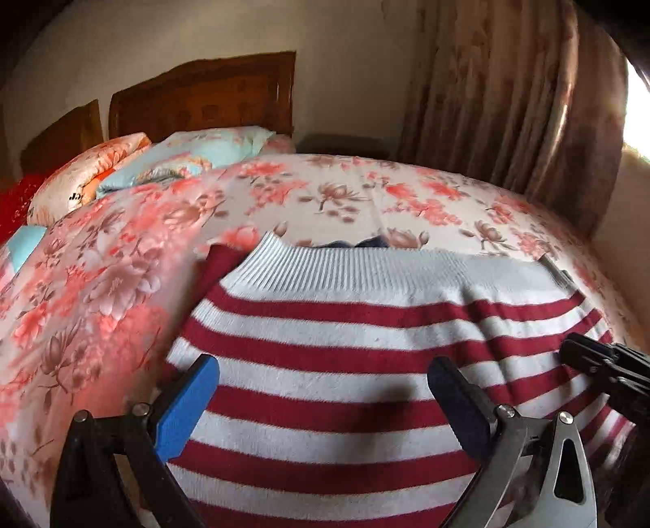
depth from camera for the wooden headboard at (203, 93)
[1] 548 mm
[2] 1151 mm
[2] 1151 mm
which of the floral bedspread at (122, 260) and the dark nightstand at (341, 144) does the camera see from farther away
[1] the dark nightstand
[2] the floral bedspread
[1] the dark nightstand
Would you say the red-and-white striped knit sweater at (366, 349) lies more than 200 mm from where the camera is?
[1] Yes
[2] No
[2] No
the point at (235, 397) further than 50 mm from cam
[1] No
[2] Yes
[2] Yes
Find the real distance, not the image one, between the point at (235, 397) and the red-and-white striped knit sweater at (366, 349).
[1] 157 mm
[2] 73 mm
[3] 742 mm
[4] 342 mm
[2] 73 mm
